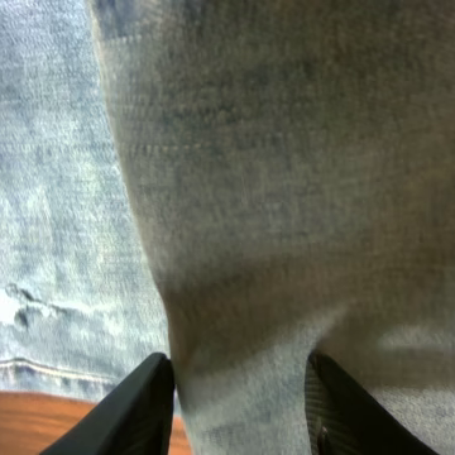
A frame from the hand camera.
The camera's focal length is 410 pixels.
Tapping the denim seen at (365, 204) on its right edge sends it which way, away from the centre or toward the centre of the image? toward the centre
To spot the denim seen at (365, 204) near the end of an edge-to-edge sweep of the photo, should the sweep begin at the left or right edge? left
